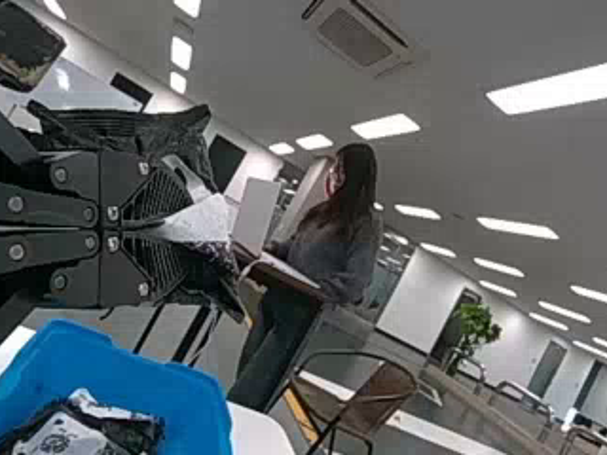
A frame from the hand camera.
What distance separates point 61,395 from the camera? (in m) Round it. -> ~0.5 meters
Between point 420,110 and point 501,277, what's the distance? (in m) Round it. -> ~4.2 meters
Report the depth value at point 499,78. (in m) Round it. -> ~2.8 meters
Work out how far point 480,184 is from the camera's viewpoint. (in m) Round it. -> ~4.4 meters
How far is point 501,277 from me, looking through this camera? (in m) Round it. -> ~6.7 meters
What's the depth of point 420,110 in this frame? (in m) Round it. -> ~3.7 meters
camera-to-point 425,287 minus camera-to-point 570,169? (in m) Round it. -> ~3.5 meters
